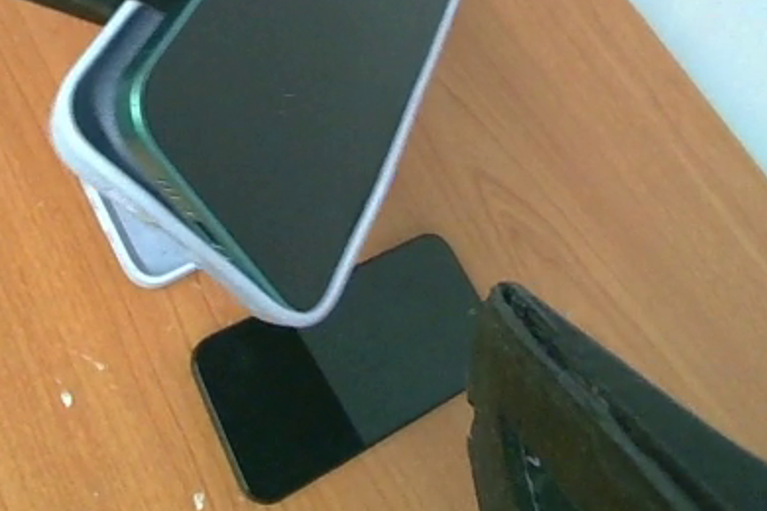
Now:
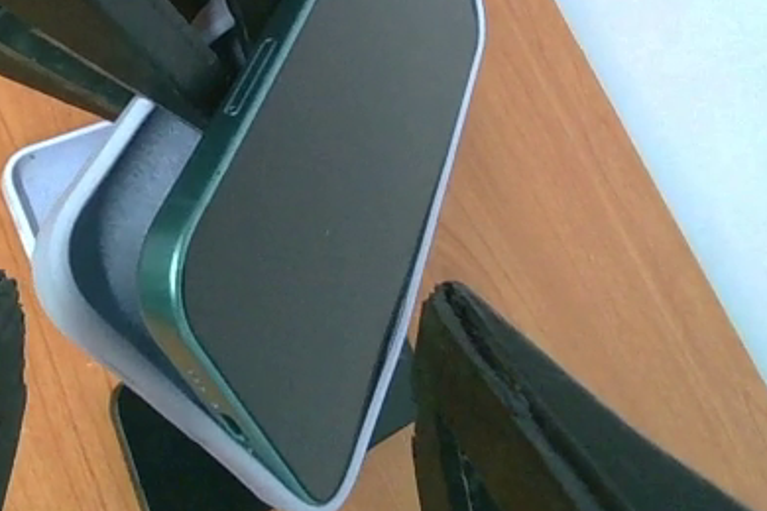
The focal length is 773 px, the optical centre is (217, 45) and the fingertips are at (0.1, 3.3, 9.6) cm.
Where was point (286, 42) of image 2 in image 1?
out of view
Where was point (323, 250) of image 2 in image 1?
[285, 102]
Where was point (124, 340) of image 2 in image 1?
[124, 173]
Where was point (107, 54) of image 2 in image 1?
out of view
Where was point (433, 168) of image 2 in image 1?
[412, 60]
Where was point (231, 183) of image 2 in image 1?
[186, 39]
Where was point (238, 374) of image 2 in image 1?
[205, 186]
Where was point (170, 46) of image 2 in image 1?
out of view
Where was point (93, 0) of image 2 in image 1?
out of view
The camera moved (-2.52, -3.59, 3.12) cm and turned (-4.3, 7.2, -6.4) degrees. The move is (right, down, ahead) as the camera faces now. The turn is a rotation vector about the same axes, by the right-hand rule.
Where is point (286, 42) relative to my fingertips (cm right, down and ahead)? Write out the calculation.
Same point in image 1: out of view, so can't triangulate
Estimated depth ≈ 13.7 cm
Right of the camera = (x - centre x) × depth / focal length = (286 - 217) × 13.7 / 773 = 1.2 cm
Down from the camera = (y - centre y) × depth / focal length = (42 - 45) × 13.7 / 773 = -0.1 cm
From the fingertips = (right, down, depth) - fingertips = (1.2, -0.1, 13.7) - (0.1, 3.3, 9.6) = (1.1, -3.4, 4.1) cm
Between the fingers? no
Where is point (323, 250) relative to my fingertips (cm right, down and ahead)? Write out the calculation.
Same point in image 1: (285, 102)
Lens distortion: small
With the camera's turn undone = (285, 102) rotated by (4.3, -7.2, 6.4) degrees = (184, 46)
Parallax in y = 46 - 250 = -204 px
Pixels from centre = 46 - 45 = 1 px
Depth = (focal length × move down - pixels from centre × move ahead) / parallax = (773 × (-3.59) - 1 × 3.12) / (-204) = (-2775.07 - 3.12) / (-204) = -2778.19 / (-204) = 13.6 cm
Right of the camera = (x - centre x) × depth / focal length = (323 - 217) × 13.6 / 773 = 1.9 cm
Down from the camera = (y - centre y) × depth / focal length = (250 - 45) × 13.6 / 773 = 3.6 cm
From the fingertips = (right, down, depth) - fingertips = (1.9, 3.6, 13.6) - (0.1, 3.3, 9.6) = (1.8, 0.3, 4.0) cm
Between the fingers? no
